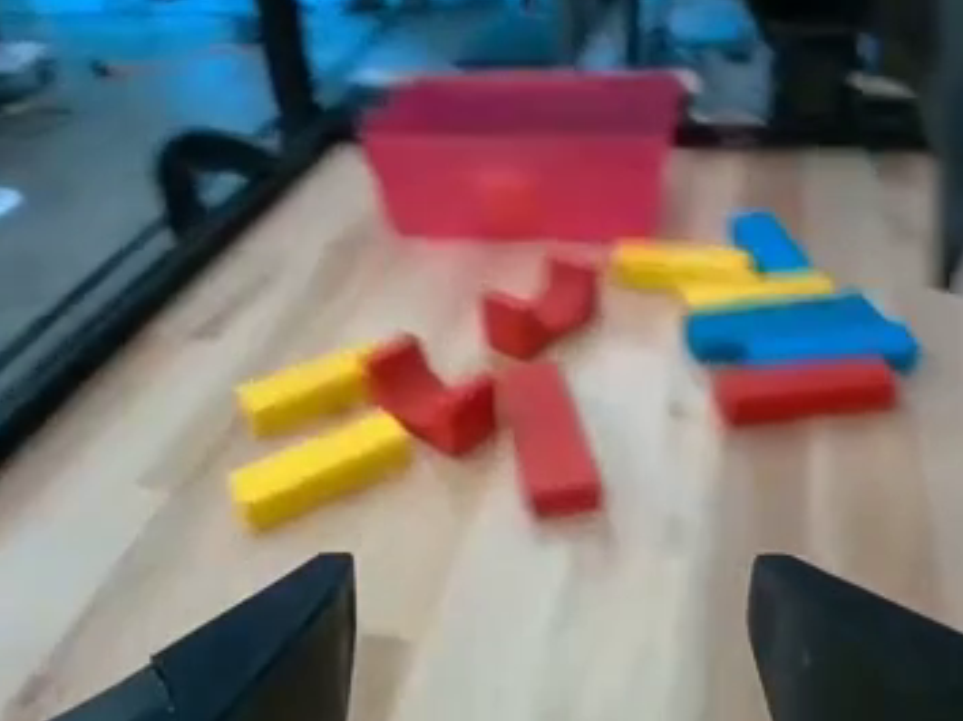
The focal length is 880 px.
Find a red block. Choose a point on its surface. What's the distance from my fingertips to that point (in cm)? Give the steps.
Where the fingertips would meet: pixel (560, 597), depth ≈ 11.0 cm
Red block: pixel (763, 395), depth ≈ 38.2 cm
Ahead = object depth − fingertip depth = 38.2 − 11.0 = 27.2 cm
Right of the fingertips ≈ 11.3 cm
Down from the fingertips ≈ -4.0 cm
Total distance = √(ahead² + right² + down²) = √(27.2² + 11.3² + (-4.0)²) = 29.7 cm
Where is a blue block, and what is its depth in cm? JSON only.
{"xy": [757, 232], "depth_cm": 50.3}
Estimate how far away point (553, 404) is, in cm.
39.1
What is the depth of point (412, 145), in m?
0.527
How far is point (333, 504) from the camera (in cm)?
37.1
